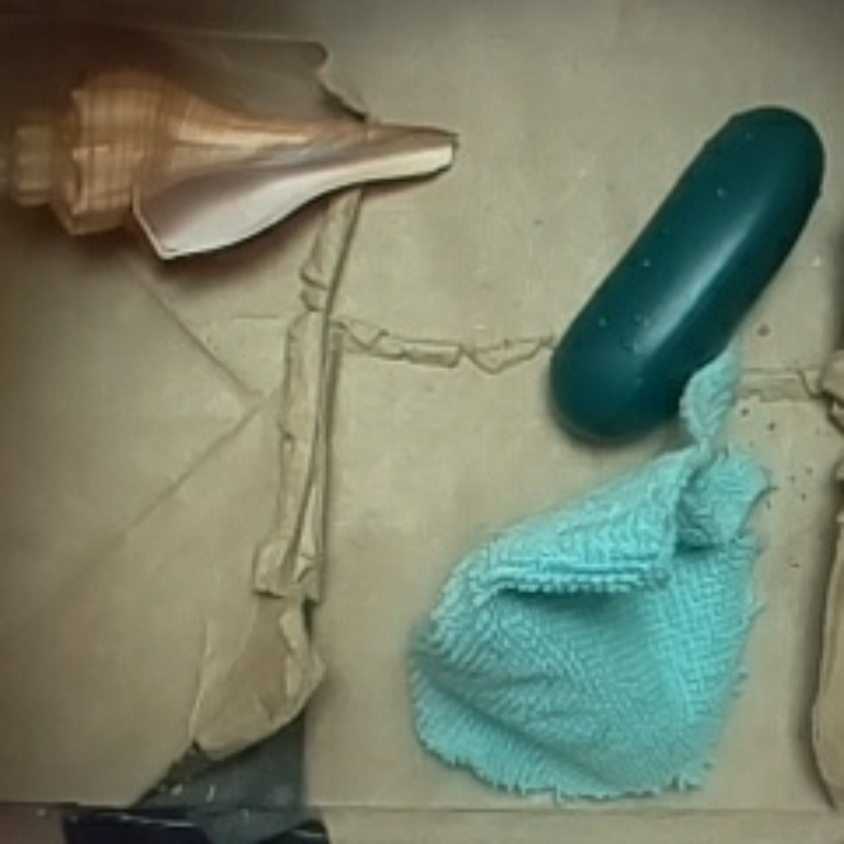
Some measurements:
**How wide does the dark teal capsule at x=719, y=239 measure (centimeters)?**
2.5 cm

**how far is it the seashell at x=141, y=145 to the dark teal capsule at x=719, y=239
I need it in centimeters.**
10.3 cm

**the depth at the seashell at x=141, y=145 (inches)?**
7.7 in

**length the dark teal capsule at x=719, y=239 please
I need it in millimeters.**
71 mm

